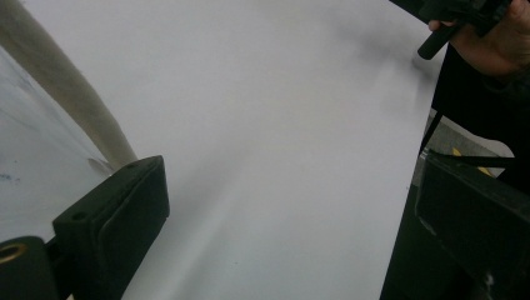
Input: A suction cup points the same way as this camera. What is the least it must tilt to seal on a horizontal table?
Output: Approximately 38 degrees
